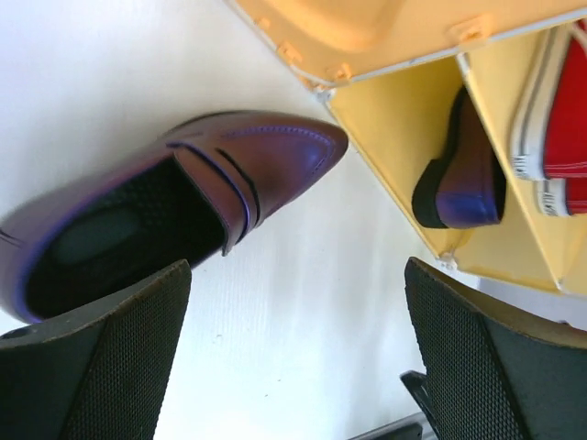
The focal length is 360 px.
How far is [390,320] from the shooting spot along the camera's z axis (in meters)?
0.50

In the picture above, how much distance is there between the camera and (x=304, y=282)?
40.4 centimetres

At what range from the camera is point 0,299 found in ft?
0.57

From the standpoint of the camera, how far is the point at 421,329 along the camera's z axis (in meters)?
0.13

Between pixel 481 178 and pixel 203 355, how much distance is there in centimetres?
37.3

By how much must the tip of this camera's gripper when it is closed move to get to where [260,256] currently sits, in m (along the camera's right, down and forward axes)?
(-0.037, 0.017, 0.218)

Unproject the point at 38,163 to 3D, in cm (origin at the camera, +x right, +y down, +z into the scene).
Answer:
(-18.4, -4.1, 25.2)

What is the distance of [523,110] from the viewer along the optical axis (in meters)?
0.31

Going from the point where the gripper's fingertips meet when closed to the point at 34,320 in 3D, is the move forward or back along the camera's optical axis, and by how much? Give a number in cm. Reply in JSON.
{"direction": "forward", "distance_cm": 2.5}

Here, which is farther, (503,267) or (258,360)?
(503,267)

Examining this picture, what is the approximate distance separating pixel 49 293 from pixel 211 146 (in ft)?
0.44

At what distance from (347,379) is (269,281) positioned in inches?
7.56

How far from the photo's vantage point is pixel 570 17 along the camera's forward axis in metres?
0.19

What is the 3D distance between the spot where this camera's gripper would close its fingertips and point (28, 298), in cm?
13.4

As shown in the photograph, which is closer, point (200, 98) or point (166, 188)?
point (166, 188)

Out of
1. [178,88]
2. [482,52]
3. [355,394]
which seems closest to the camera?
[482,52]

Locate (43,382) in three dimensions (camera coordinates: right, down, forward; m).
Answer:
(-0.046, 0.029, 0.065)

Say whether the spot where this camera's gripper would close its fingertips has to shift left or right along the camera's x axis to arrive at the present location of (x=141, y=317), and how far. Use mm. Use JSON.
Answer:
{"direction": "left", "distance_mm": 44}

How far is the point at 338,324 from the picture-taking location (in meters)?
0.44

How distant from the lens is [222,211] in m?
0.23

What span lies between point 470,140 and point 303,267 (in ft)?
0.92

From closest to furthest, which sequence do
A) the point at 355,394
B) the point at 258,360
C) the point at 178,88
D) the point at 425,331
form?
the point at 425,331 → the point at 178,88 → the point at 258,360 → the point at 355,394

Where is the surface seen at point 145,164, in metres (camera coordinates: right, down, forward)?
(-0.096, -0.036, 0.225)

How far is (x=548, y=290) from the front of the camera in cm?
43.7

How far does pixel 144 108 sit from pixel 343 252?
10.39 inches

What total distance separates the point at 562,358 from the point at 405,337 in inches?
19.86

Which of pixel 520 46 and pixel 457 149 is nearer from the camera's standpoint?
pixel 520 46
